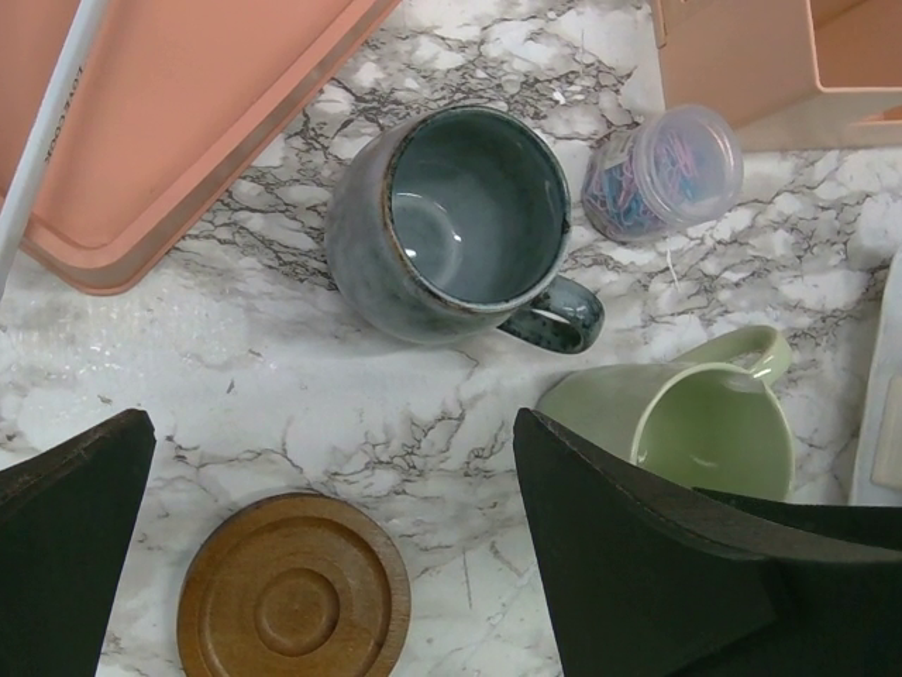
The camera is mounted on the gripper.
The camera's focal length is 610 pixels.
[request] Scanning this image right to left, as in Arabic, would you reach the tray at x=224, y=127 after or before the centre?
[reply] after
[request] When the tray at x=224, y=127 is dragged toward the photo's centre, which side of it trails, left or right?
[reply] left
